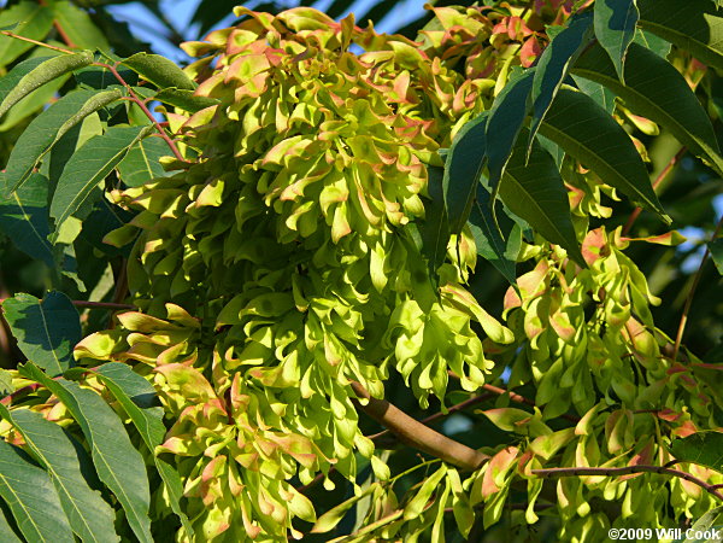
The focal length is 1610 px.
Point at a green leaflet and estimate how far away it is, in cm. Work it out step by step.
Pixel: (145, 422)
Endpoints: (116, 362), (192, 536)
Apparent span = √((192 − 116)² + (536 − 362)²) = 190 px
True span ≈ 8.9 cm
Distance = focal length × true span ÷ apparent span = 1610 × 8.9 ÷ 190 = 75.4 cm
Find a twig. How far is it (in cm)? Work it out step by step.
Pixel: (417, 432)
Endpoints: (352, 389), (478, 467)
Apparent span = √((478 − 352)² + (467 − 389)²) = 148 px
True span ≈ 8.1 cm
Distance = focal length × true span ÷ apparent span = 1610 × 8.1 ÷ 148 = 88.1 cm
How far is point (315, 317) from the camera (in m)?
0.76
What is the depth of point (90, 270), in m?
1.07
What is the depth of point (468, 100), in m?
0.82
